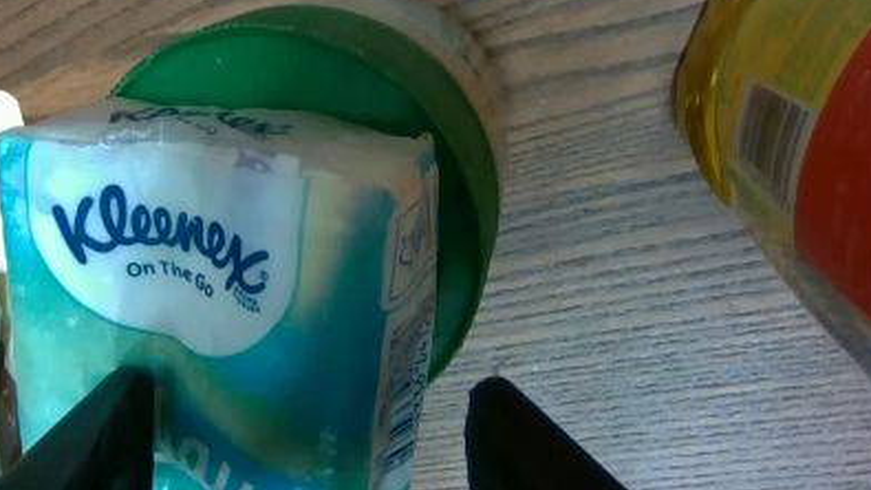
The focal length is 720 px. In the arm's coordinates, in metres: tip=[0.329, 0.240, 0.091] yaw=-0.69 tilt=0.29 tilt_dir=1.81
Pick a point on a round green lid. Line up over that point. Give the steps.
Round green lid: at (320, 60)
Spot straight below the gripper: (329, 411)
Error right in the image ≈ -0.006 m
Error up in the image ≈ 0.044 m
Image right, in the arm's axes = (cos(yaw), sin(yaw)) = (cos(-0.69), sin(-0.69)) = (0.771, -0.637)
Image up, in the arm's axes = (-sin(yaw), cos(yaw)) = (0.637, 0.771)
Move = error right · image right + error up · image up = -0.006 · (0.771, -0.637) + 0.044 · (0.637, 0.771) = (0.023, 0.038) m
Goal = tip + move = (0.329, 0.240) + (0.023, 0.038) = (0.352, 0.278) m
Distance to move = √(0.023² + 0.038²) = 0.044 m
Lined up before moving (within 0.02 m)? 0.044 ≥ 0.02, so no
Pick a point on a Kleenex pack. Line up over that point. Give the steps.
Kleenex pack: at (221, 230)
Spot straight below the gripper: (329, 411)
Error right in the image ≈ -0.012 m
Error up in the image ≈ 0.027 m
Image right, in the arm's axes = (cos(yaw), sin(yaw)) = (cos(-0.69), sin(-0.69)) = (0.771, -0.637)
Image up, in the arm's axes = (-sin(yaw), cos(yaw)) = (0.637, 0.771)
Move = error right · image right + error up · image up = -0.012 · (0.771, -0.637) + 0.027 · (0.637, 0.771) = (0.008, 0.028) m
Goal = tip + move = (0.329, 0.240) + (0.008, 0.028) = (0.337, 0.268) m
Distance to move = √(0.008² + 0.028²) = 0.029 m
Lined up before moving (within 0.02 m)? 0.029 ≥ 0.02, so no
